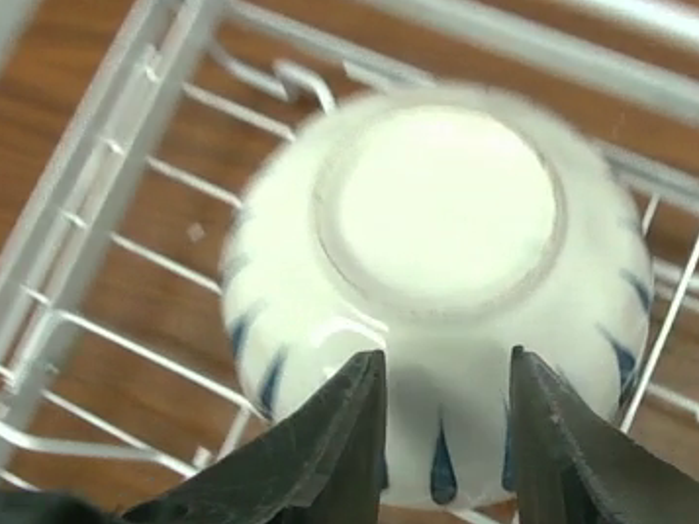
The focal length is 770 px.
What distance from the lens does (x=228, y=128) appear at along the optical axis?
0.305 m

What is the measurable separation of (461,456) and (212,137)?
185 mm

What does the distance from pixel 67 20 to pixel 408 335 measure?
24.4 cm

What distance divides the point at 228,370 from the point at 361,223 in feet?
0.439

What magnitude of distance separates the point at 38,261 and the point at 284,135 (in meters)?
0.097

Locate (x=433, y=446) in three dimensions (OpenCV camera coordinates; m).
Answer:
(0.018, 0.039, 0.161)

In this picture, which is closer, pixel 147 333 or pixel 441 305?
pixel 441 305

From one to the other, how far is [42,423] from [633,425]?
0.697 feet

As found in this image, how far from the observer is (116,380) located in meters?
0.294

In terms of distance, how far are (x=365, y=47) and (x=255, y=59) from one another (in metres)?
0.043

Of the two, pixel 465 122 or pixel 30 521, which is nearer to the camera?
pixel 30 521

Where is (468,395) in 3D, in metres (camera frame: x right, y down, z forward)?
(0.025, 0.028, 0.158)

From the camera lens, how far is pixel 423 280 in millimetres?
160

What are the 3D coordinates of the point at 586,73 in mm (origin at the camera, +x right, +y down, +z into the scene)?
(54, -43, 171)

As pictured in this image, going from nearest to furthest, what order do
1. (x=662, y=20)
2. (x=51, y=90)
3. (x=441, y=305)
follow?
(x=662, y=20)
(x=441, y=305)
(x=51, y=90)

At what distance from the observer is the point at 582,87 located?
0.274m

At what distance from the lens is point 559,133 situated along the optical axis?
178 millimetres

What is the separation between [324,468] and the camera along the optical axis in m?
0.088

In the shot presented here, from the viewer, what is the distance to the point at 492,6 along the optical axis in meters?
0.288

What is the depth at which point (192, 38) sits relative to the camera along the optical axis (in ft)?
0.783

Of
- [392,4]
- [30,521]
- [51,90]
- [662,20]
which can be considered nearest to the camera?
[30,521]

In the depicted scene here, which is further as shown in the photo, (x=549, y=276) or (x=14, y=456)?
(x=14, y=456)

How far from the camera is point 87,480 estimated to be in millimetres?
289
